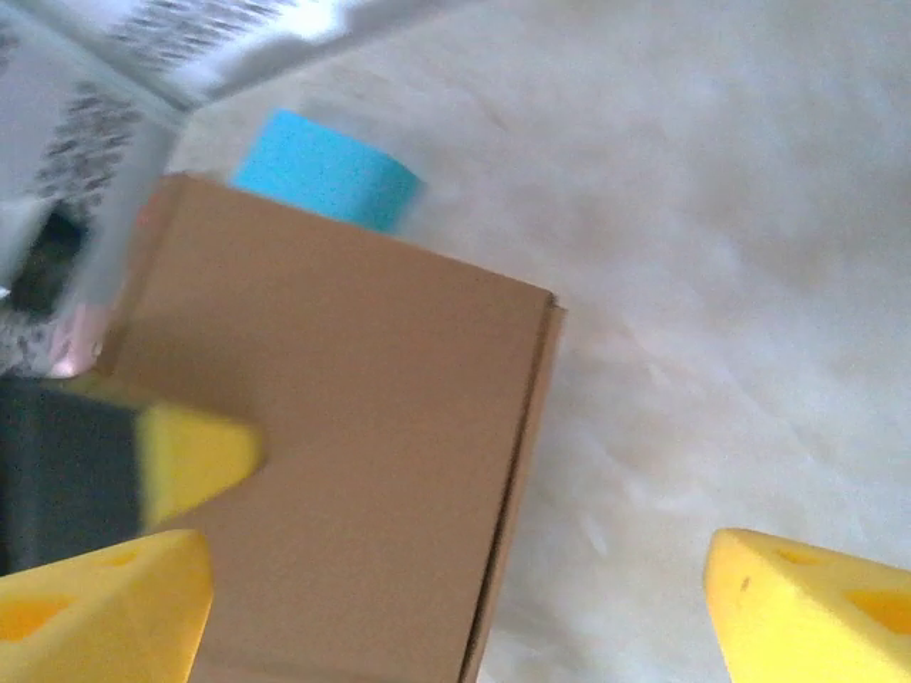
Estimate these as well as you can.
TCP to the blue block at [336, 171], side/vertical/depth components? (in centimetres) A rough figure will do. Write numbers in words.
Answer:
eight centimetres to the left, one centimetre up and thirty-four centimetres forward
